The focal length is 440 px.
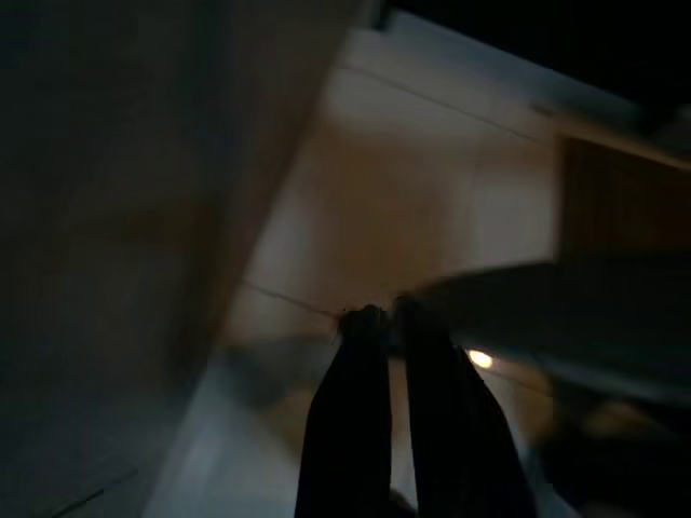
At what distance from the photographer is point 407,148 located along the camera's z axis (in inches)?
37.70

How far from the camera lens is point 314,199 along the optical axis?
2.896 ft

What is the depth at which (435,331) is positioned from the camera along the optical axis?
90mm

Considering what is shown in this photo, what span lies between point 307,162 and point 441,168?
0.289m

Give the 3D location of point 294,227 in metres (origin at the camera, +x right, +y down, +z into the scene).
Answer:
(-0.105, -0.059, 0.859)

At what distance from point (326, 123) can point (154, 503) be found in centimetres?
76.1

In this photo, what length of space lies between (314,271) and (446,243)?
0.899ft

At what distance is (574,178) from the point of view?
987 millimetres

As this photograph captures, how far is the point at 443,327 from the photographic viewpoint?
0.303 ft

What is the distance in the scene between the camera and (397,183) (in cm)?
92.2

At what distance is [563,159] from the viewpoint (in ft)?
3.291

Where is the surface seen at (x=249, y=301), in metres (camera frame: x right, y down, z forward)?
(-0.181, 0.082, 0.812)

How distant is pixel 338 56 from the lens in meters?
0.980

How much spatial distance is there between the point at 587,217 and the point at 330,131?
1.930 ft

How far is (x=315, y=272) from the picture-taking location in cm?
84.3

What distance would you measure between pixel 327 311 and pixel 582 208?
60.2 centimetres

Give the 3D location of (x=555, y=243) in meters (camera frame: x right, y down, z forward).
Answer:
(0.434, -0.029, 0.916)
